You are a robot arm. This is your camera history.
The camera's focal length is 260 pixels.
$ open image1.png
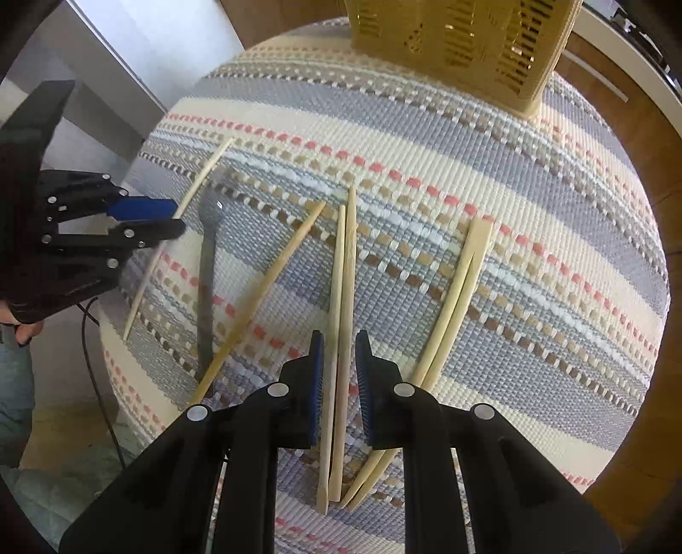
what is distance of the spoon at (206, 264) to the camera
Approximately 16.7 cm.
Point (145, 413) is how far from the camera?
Close to 15.9 cm.
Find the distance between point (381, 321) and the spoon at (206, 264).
They're about 12.3 cm apart.
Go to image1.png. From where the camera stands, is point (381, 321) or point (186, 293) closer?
Pretty sure it's point (381, 321).
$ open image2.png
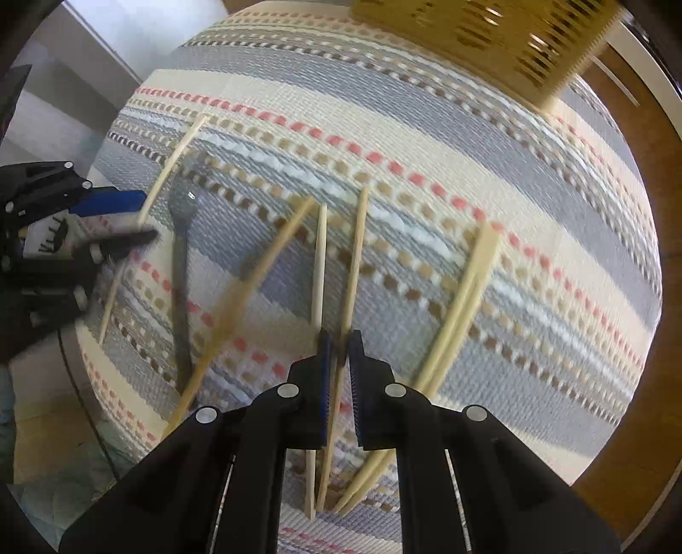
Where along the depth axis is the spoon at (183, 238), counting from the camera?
That's 14.2 cm.
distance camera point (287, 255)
It's about 13.5 cm away.
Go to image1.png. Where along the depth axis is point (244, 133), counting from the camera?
That's 18.6 cm.
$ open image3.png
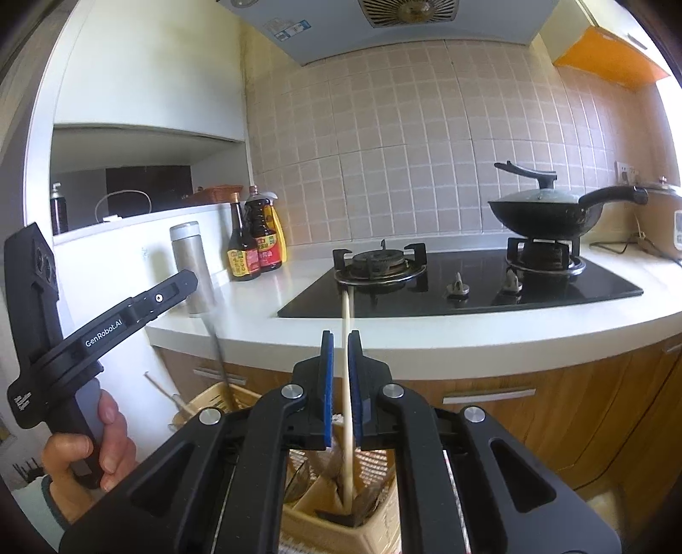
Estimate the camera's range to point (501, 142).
I'd estimate 65.9 cm.
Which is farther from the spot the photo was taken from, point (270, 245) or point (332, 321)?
Probably point (270, 245).
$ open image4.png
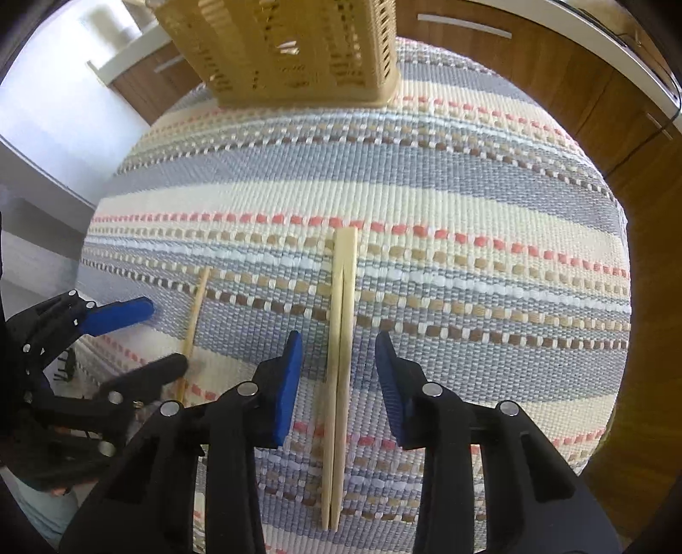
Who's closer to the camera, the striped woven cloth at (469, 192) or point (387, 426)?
Pretty sure it's point (387, 426).
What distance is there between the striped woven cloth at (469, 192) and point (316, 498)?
I'd say 22.2 cm.
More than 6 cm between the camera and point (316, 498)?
yes
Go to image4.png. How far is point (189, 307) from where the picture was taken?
The camera is 16.6 cm from point (189, 307).
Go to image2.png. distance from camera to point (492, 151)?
It's about 12.7 cm away.
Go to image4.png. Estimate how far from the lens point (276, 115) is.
The camera is 19.6 cm from point (276, 115).
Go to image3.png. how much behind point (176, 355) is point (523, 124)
Just about 12.0 cm.
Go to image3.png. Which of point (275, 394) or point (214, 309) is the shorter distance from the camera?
It looks like point (275, 394) is nearer.
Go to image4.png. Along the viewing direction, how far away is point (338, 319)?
Depth: 14.4 cm.
